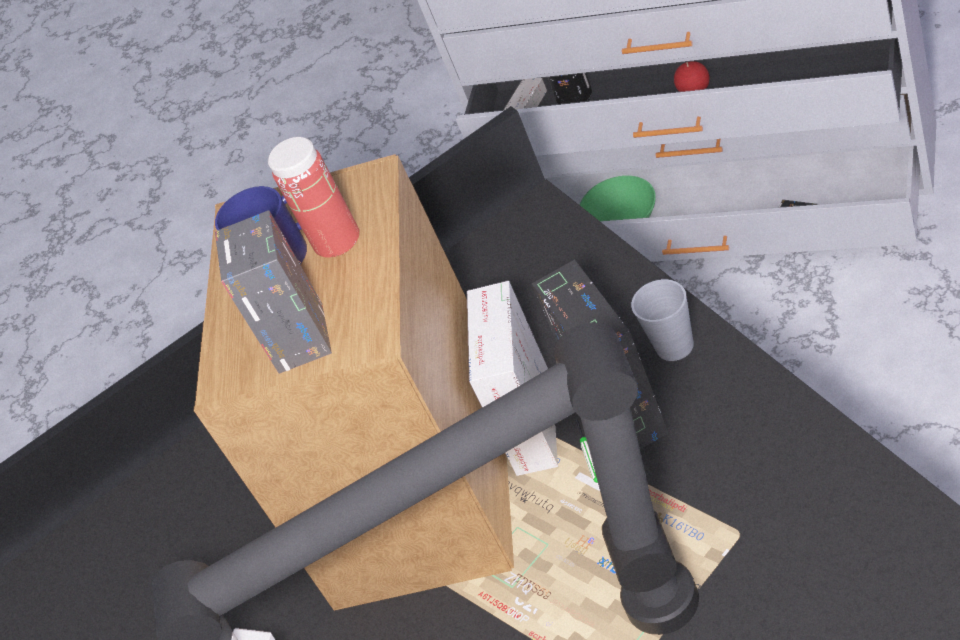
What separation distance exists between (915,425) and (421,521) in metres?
1.159

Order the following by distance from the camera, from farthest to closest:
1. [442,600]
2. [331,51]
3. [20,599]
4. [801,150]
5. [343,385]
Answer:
[331,51] > [801,150] > [20,599] > [442,600] > [343,385]

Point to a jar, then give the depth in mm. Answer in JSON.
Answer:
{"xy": [313, 197], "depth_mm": 1917}

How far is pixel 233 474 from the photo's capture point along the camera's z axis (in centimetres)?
241.7

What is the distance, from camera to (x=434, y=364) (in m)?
1.995

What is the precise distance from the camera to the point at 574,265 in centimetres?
217.3

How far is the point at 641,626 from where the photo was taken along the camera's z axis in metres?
2.007

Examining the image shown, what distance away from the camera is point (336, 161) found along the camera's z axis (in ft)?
12.694

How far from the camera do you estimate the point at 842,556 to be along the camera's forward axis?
2.005 m

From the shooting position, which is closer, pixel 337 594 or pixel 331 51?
pixel 337 594

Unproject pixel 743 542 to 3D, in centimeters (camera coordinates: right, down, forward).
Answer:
(32.9, 27.8, 206.3)

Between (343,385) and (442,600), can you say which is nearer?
(343,385)

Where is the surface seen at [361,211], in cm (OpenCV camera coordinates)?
(-14.6, -13.4, 203.4)

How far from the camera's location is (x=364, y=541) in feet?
6.842

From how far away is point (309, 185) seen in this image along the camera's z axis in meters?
1.905

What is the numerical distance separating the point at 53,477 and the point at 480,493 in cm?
74.3

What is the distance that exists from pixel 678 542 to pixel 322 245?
0.587m

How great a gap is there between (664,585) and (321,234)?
0.585 metres
